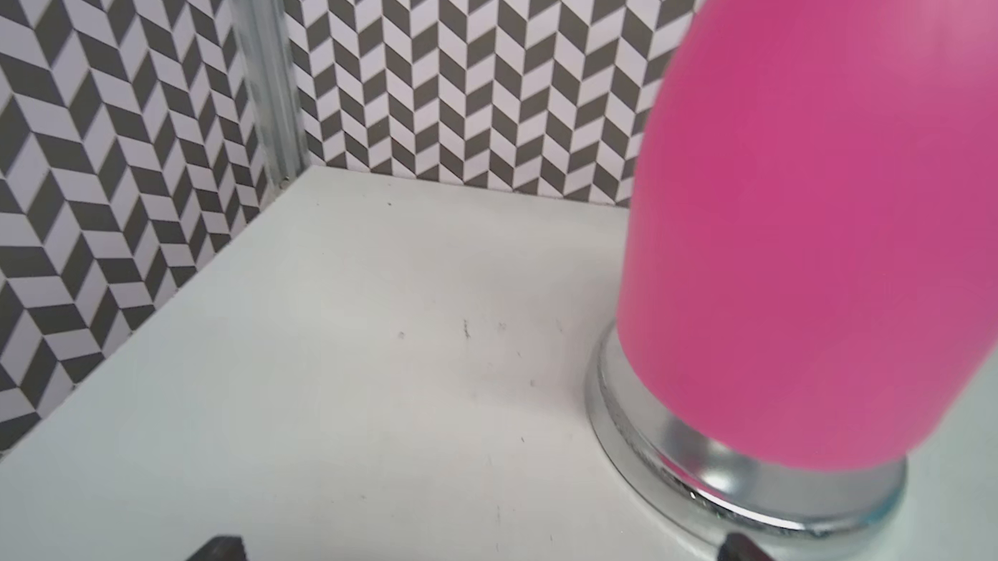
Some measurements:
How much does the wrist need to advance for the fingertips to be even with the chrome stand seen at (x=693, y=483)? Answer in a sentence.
That'd be 0.088 m.
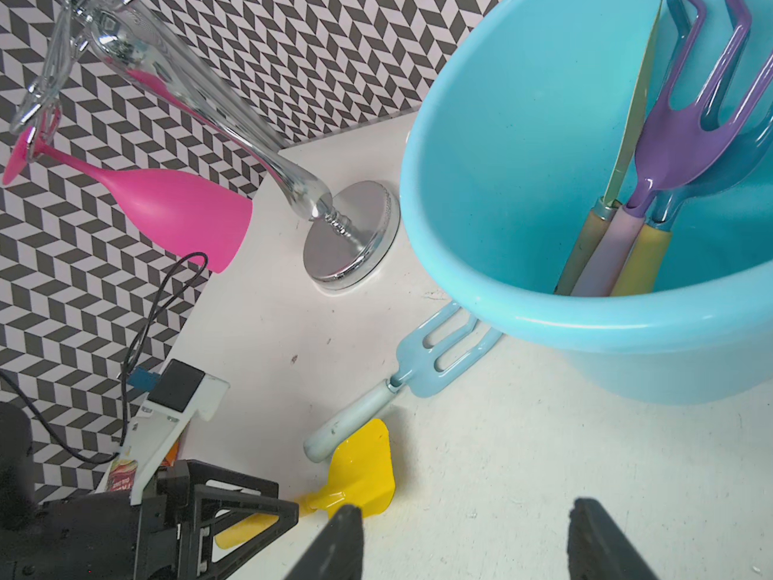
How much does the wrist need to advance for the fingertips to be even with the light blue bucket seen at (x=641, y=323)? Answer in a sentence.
That'd be 0.034 m.
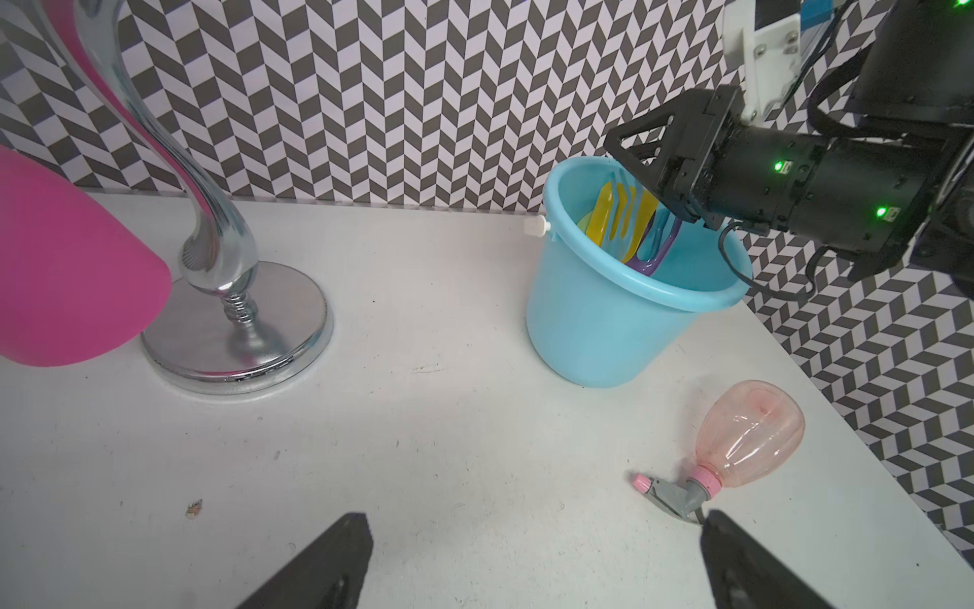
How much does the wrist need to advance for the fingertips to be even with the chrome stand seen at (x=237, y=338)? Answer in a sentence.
That'd be 0.214 m.
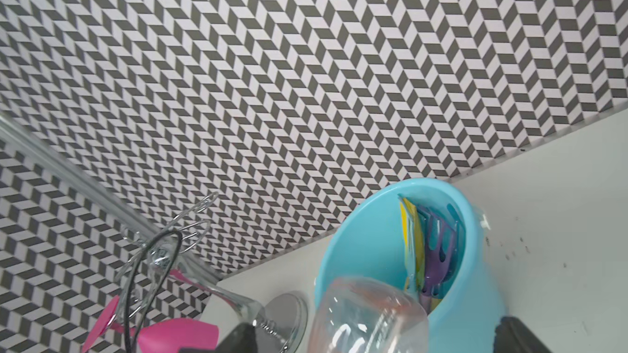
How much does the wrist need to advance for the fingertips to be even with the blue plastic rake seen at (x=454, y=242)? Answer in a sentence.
That'd be 0.244 m.
